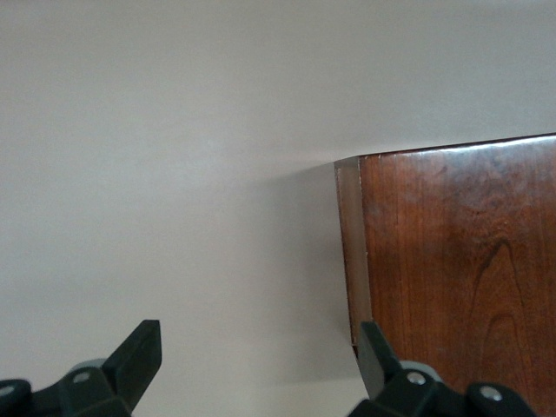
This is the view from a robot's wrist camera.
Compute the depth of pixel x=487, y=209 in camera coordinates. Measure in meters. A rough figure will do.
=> 0.38
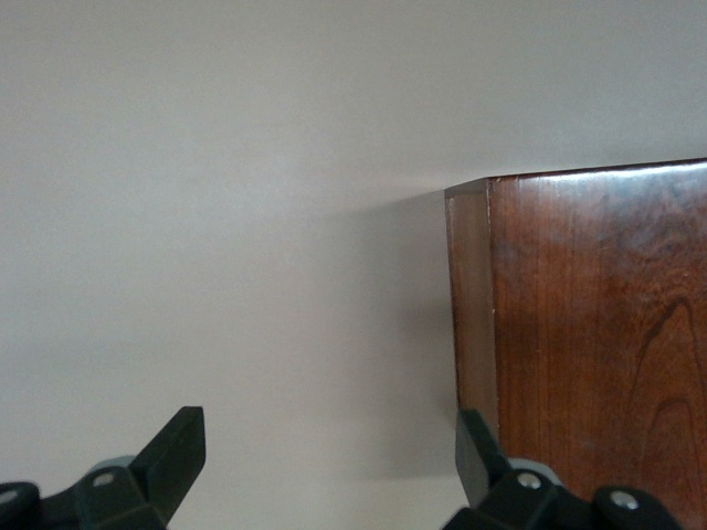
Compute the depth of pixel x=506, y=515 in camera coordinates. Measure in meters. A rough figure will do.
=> 0.09
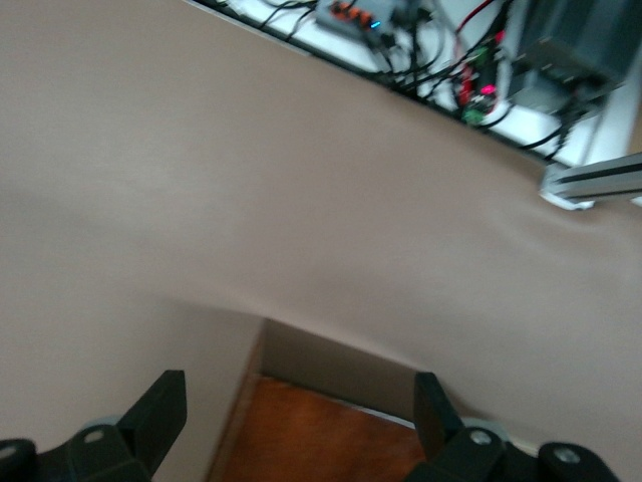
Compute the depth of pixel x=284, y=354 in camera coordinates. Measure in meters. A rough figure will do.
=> 0.53
